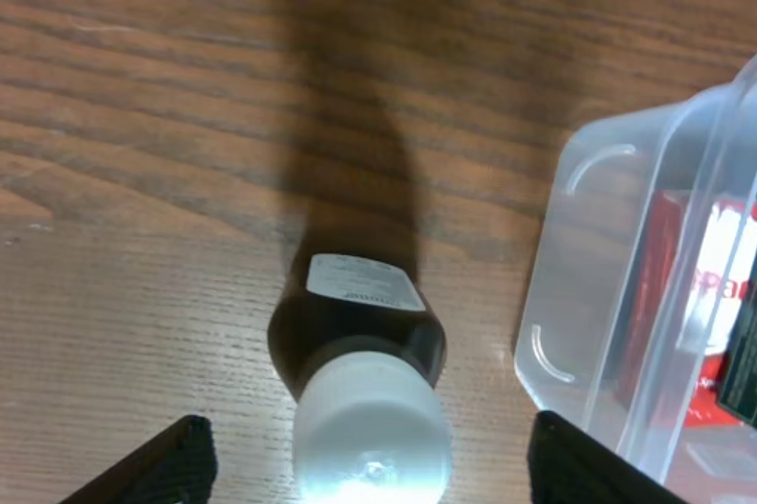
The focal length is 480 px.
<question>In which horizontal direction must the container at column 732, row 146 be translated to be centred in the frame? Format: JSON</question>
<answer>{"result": "left"}</answer>
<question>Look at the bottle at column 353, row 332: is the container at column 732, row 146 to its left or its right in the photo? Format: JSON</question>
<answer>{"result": "right"}</answer>
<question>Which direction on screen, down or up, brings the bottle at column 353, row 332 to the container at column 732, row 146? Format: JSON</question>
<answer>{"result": "up"}</answer>
